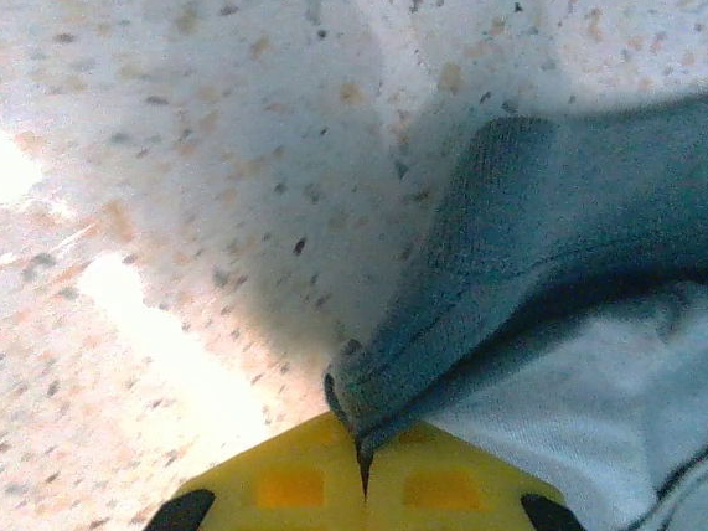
**Question:** If I'm looking through this camera, how far away is the spot at (x=21, y=410)?
a) 4 inches b) 2 inches
**Answer:** a

**Question:** camera to the spot at (x=107, y=228) distance pls
a) 3 inches b) 30 inches c) 7 inches d) 14 inches
**Answer:** a

**Question:** Checking: how far is the spot at (x=620, y=178) from my camera right now?
**Answer:** 4 inches

**Question:** what is distance between the spot at (x=598, y=53) and the spot at (x=107, y=228)
a) 2 inches b) 4 inches
**Answer:** b

**Question:** What is the distance between the camera and the spot at (x=222, y=297)?
**Answer:** 4 inches

**Question:** How far away does the spot at (x=598, y=53) sit from the point where this was shot?
**Answer:** 3 inches

**Question:** Camera distance of the spot at (x=468, y=283)?
a) 1 inch b) 2 inches c) 3 inches
**Answer:** c

